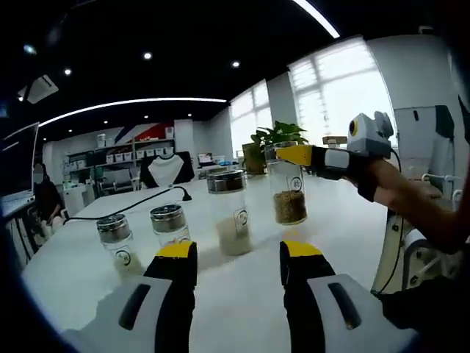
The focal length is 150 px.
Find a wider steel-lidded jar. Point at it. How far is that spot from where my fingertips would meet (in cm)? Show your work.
Where the fingertips would meet: pixel (236, 234), depth ≈ 12.4 cm
Wider steel-lidded jar: pixel (284, 174), depth ≈ 21.2 cm
Ahead = object depth - fingertip depth = 21.2 - 12.4 = 8.8 cm
Right of the fingertips ≈ 6.5 cm
Down from the fingertips ≈ -5.1 cm
Straight-line distance = sqrt(ahead^2 + right^2 + down^2) = sqrt(8.8^2 + 6.5^2 + (-5.1)^2) = 12.1 cm
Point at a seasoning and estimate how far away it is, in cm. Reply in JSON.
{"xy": [289, 202], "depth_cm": 21.1}
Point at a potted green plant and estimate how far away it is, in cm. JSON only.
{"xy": [283, 132], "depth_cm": 97.2}
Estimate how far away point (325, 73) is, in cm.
184.9
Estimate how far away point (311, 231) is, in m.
0.25
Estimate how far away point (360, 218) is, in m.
0.24
